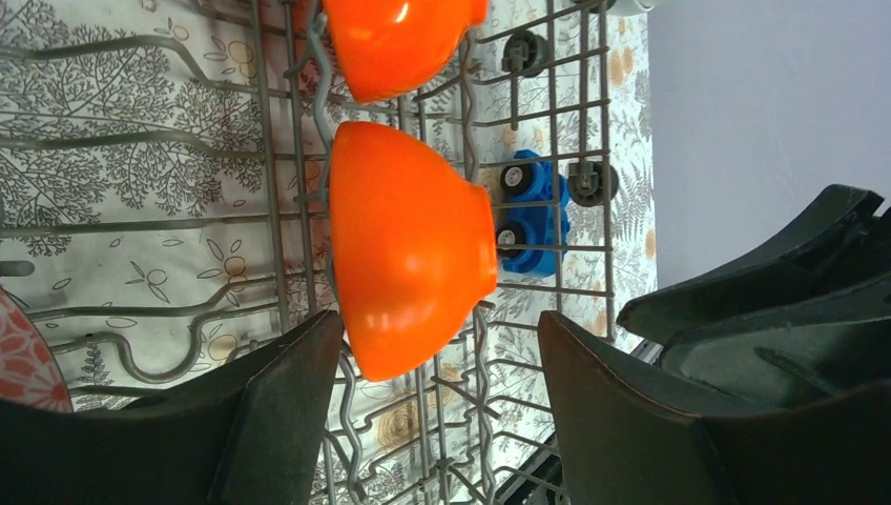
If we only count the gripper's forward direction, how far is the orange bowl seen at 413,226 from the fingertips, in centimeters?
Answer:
about 3.2 cm
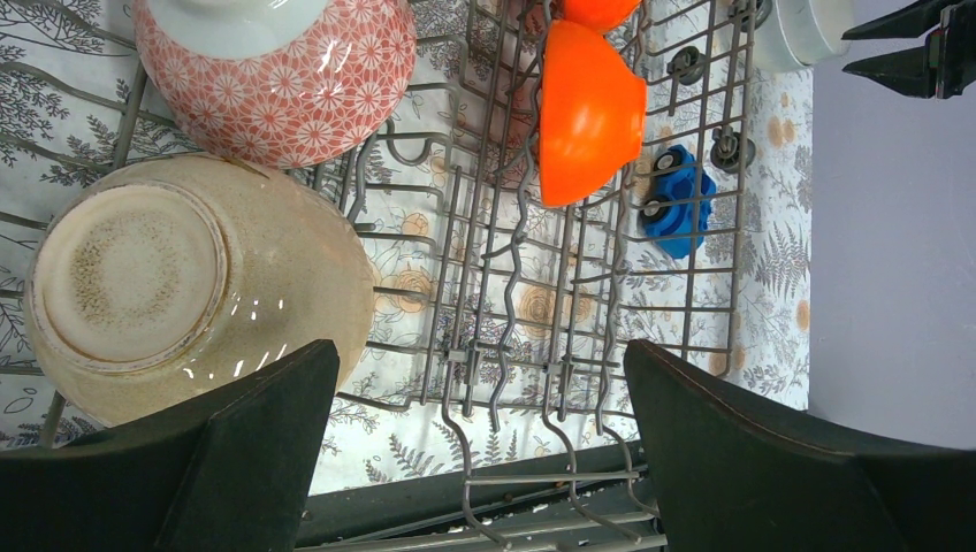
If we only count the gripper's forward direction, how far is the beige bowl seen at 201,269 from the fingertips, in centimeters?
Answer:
about 1.7 cm
